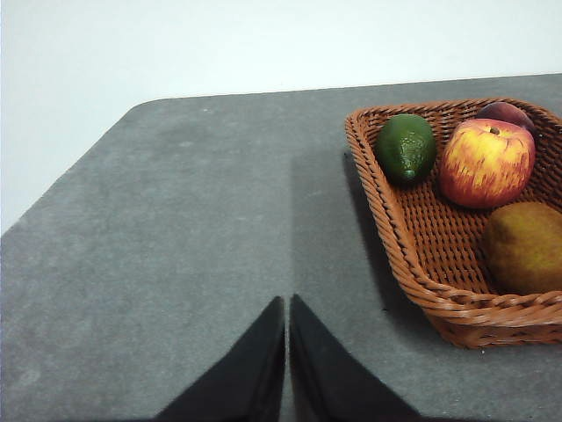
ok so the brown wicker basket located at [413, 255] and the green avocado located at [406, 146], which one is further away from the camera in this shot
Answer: the green avocado
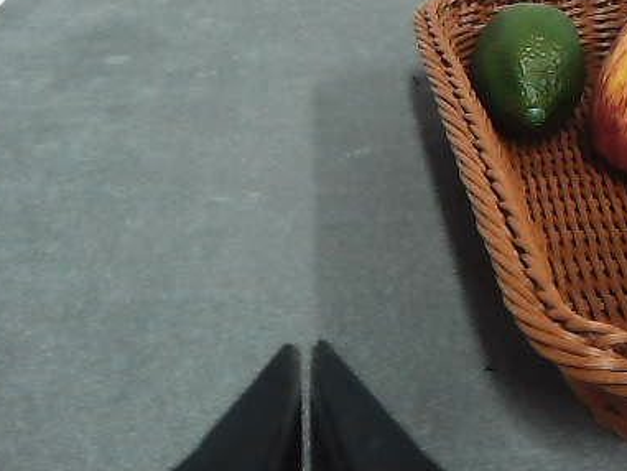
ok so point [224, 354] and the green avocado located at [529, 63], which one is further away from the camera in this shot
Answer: the green avocado located at [529, 63]
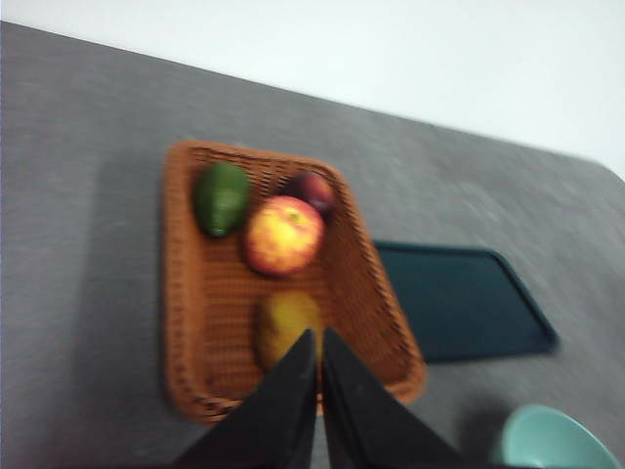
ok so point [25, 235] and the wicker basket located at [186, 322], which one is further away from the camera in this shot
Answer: point [25, 235]
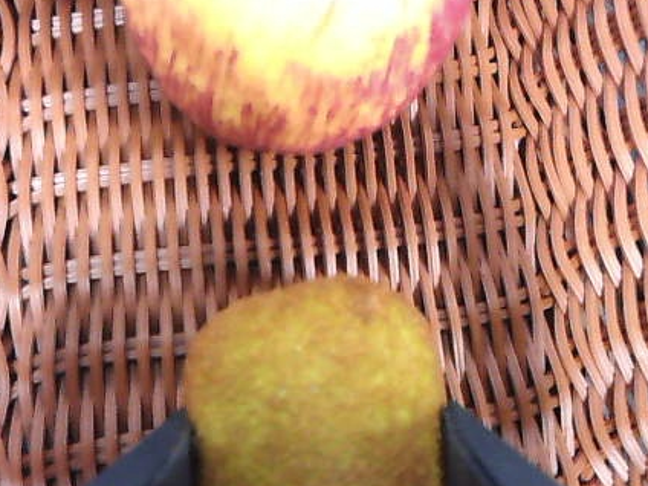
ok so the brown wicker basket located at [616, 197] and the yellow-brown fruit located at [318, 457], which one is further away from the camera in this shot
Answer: the brown wicker basket
